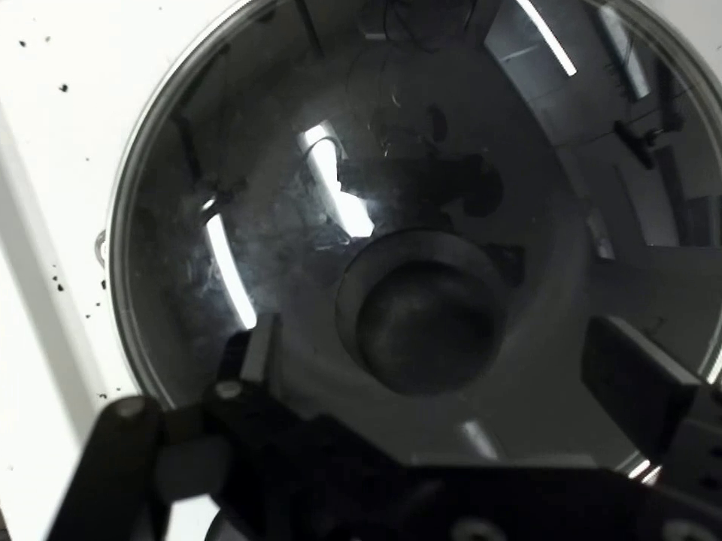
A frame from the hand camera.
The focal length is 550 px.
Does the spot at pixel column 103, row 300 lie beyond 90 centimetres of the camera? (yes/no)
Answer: No.
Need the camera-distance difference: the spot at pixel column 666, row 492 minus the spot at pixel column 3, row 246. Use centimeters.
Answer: -24.9 centimetres.
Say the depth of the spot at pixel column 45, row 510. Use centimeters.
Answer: 40.5 centimetres.
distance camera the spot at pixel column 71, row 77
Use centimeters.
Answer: 31.6 centimetres.
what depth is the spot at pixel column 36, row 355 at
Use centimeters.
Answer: 35.6 centimetres.
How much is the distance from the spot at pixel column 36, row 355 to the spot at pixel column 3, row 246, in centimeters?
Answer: 7.6 centimetres.
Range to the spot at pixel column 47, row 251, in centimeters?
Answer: 35.2 centimetres.
